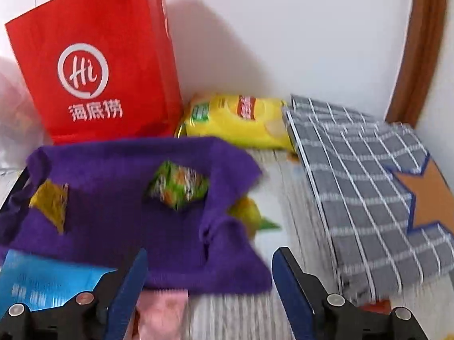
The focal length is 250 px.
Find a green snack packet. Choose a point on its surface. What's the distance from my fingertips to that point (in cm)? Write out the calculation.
Where the fingertips would meet: pixel (211, 255), depth ~ 12.9 cm
Green snack packet: pixel (178, 185), depth ~ 28.0 cm
Forward = object depth - fingertip depth = 28.0 - 12.9 = 15.1 cm
Right of the fingertips ~ -3.6 cm
Down from the fingertips ~ -3.9 cm
Distance = sqrt(forward**2 + right**2 + down**2) = sqrt(15.1**2 + (-3.6)**2 + (-3.9)**2) = 16.0 cm
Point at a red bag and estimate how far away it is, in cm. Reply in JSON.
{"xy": [94, 52], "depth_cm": 25.4}
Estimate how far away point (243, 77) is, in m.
0.41
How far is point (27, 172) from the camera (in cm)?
33.7
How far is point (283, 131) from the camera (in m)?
0.36
